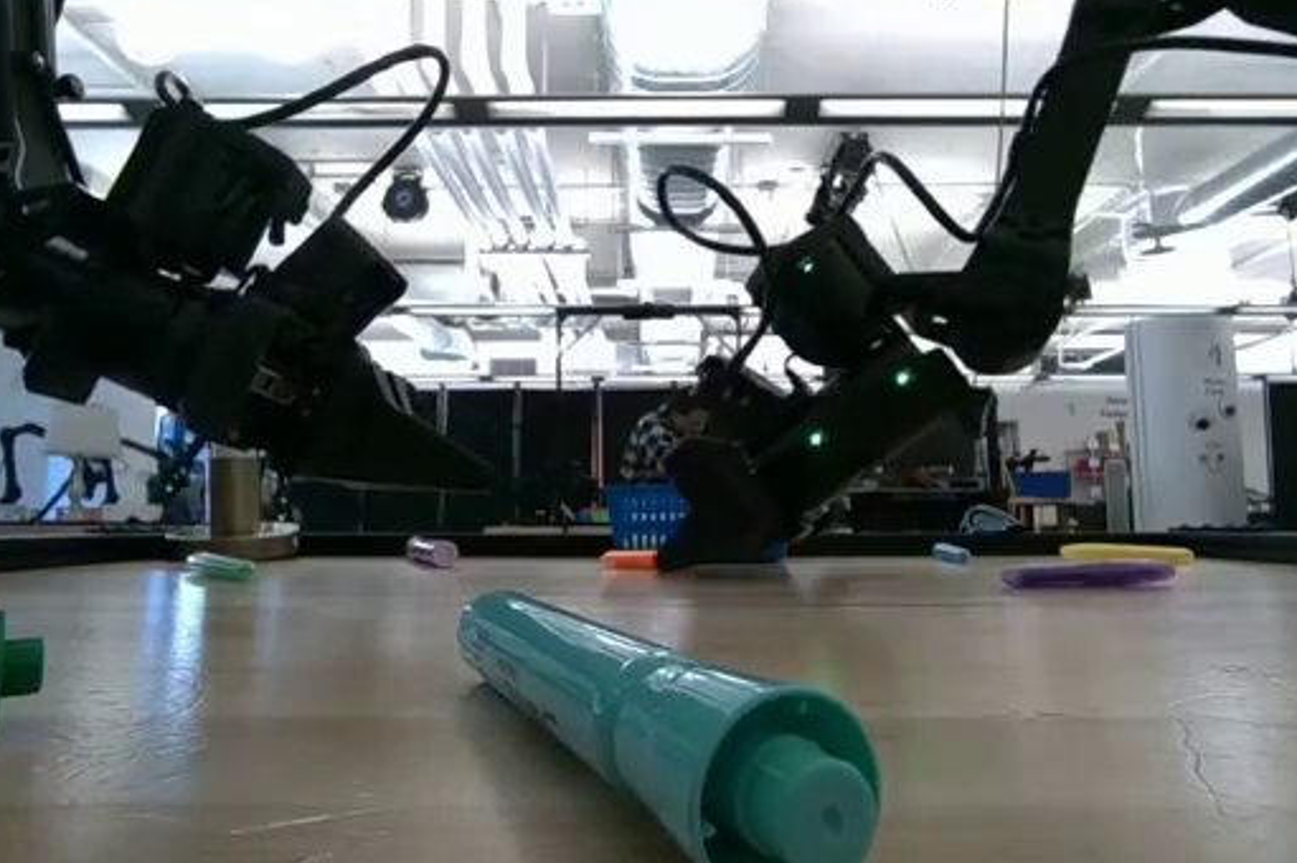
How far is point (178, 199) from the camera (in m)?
0.38
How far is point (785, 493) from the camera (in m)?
0.48
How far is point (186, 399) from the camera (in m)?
0.29
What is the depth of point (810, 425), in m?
0.47
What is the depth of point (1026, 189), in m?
0.45
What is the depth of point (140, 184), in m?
0.38
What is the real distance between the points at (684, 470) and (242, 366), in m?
0.22
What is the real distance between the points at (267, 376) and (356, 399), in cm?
5.2
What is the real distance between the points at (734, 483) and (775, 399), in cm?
8.1
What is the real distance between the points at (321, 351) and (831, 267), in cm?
27.5
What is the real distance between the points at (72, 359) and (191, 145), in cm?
11.2
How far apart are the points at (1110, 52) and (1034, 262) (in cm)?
12.4
